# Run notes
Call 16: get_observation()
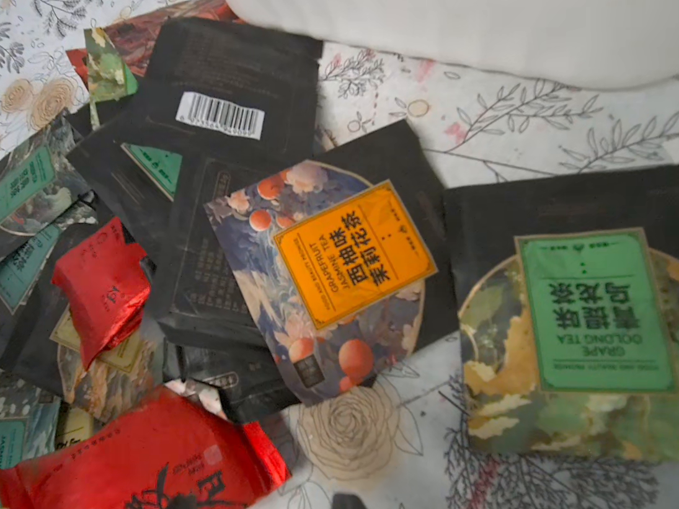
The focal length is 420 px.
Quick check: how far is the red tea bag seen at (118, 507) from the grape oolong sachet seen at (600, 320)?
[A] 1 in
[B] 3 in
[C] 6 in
C

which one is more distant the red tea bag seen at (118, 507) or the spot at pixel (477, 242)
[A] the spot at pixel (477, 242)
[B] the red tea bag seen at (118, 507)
A

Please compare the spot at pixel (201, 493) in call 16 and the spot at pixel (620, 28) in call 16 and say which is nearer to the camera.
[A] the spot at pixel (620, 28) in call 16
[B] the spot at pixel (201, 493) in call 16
B

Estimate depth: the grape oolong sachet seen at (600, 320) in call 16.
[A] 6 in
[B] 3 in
A

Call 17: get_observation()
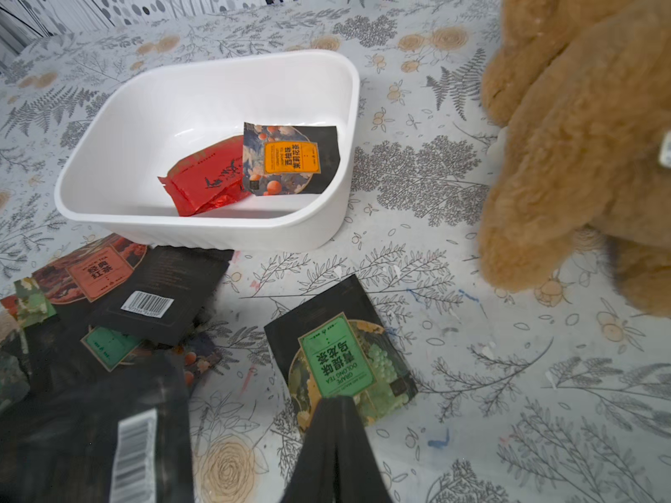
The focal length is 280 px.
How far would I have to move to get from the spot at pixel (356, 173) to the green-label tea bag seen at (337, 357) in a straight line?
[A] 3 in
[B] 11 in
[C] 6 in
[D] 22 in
C

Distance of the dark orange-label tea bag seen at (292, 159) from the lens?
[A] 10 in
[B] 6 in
A

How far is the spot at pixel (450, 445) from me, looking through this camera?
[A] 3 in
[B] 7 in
B

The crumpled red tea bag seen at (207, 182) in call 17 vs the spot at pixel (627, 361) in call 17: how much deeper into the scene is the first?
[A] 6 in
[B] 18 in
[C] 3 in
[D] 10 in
C

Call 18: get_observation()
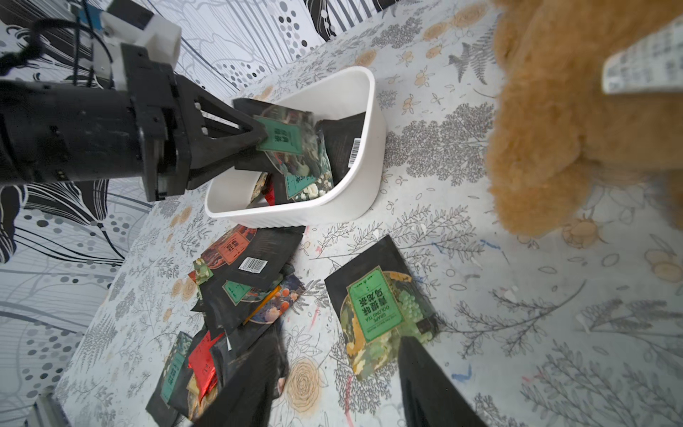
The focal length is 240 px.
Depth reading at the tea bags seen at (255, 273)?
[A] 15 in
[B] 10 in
B

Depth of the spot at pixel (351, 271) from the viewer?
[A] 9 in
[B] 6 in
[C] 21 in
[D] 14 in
A

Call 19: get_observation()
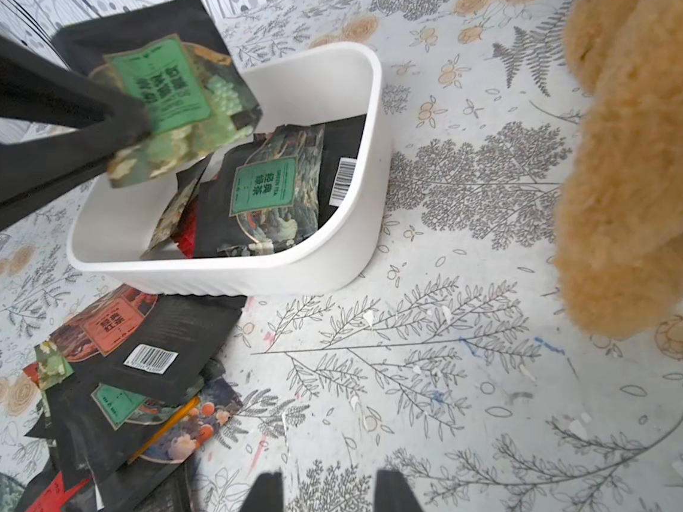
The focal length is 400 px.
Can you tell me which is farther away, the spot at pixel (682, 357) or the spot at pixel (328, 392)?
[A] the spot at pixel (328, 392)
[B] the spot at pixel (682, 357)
A

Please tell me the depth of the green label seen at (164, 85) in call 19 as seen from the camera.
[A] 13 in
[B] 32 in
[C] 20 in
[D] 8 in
D

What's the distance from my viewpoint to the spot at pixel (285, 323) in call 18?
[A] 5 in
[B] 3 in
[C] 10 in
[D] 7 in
C

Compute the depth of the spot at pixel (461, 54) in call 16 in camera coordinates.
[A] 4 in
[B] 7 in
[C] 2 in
B

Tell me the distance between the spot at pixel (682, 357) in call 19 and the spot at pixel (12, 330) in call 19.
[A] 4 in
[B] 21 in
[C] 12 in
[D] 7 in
B

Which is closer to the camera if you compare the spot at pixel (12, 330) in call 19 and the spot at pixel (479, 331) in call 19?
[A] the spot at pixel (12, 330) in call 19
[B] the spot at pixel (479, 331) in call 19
B

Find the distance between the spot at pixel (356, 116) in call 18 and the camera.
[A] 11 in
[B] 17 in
A

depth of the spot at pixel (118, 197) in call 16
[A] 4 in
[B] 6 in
B

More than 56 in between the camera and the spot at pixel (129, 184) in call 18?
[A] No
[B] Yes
A

